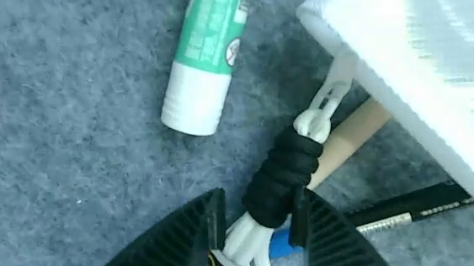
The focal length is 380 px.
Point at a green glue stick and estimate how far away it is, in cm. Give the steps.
Location: (215, 29)
Edges: (185, 19), (241, 33)
Apparent size = √((241 − 185)² + (33 − 19)²) = 58 px
True size ≈ 1.8 cm
Depth = focal length × true size ÷ apparent size = 380 × 1.8 ÷ 58 = 11.8 cm
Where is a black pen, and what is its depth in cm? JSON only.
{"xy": [411, 204], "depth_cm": 13.7}
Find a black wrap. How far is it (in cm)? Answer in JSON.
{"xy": [279, 172], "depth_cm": 12.4}
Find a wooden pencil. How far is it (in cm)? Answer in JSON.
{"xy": [352, 136], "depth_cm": 13.5}
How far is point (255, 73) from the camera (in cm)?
13.9
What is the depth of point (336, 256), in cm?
9.4
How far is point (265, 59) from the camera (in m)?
0.137
